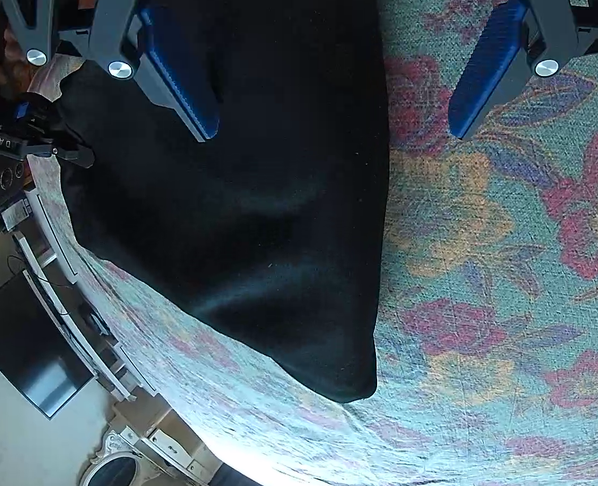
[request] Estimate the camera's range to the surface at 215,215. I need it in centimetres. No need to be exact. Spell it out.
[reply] sixteen centimetres
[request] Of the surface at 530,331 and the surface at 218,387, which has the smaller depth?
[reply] the surface at 530,331
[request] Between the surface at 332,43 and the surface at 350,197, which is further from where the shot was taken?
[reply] the surface at 350,197
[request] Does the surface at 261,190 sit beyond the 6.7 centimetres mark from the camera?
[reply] yes
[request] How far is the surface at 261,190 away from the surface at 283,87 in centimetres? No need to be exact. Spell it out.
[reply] five centimetres
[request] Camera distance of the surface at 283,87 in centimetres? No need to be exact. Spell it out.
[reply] eleven centimetres
